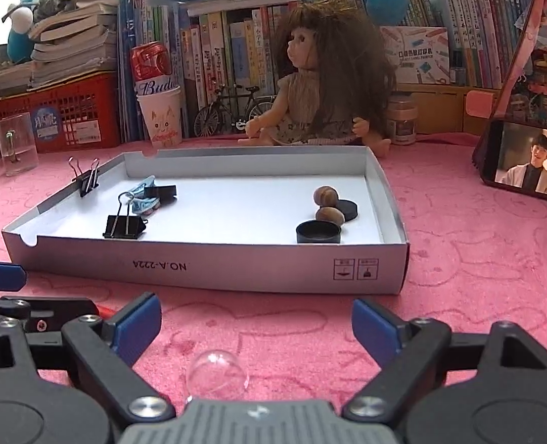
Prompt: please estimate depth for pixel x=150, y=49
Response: about 551mm

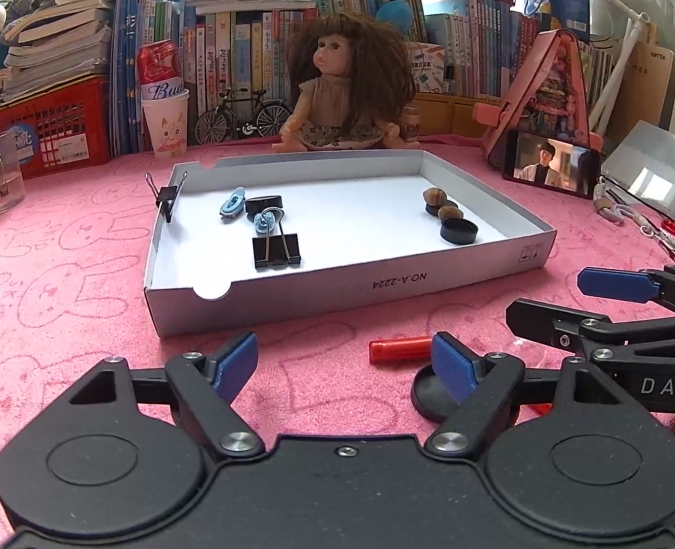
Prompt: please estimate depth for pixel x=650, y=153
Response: about 483mm

